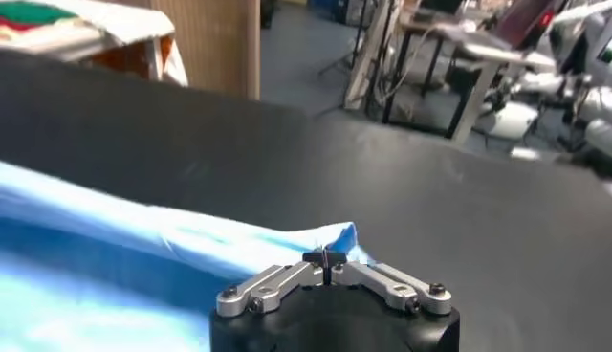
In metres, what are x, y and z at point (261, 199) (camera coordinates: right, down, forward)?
(-0.055, 0.021, 0.376)

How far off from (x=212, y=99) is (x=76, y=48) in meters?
0.54

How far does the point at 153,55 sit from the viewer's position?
1155mm

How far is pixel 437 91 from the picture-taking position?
331.6 centimetres

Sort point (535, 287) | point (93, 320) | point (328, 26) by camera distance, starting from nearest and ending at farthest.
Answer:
point (93, 320)
point (535, 287)
point (328, 26)

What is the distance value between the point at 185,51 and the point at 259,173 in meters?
1.69

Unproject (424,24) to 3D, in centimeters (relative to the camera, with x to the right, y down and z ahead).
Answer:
(70.6, -95.6, 190.2)

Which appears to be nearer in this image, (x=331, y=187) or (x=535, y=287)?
(x=535, y=287)

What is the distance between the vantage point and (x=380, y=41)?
221.0 cm

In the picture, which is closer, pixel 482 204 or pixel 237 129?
pixel 482 204

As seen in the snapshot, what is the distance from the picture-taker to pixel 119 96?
543 mm

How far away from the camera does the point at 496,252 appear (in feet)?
1.16

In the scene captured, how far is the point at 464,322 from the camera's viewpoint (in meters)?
0.28

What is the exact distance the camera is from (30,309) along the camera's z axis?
23.7 cm

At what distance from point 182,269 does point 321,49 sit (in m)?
4.17

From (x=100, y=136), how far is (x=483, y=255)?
1.694 feet

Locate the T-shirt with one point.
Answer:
[142, 249]

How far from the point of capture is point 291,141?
490mm
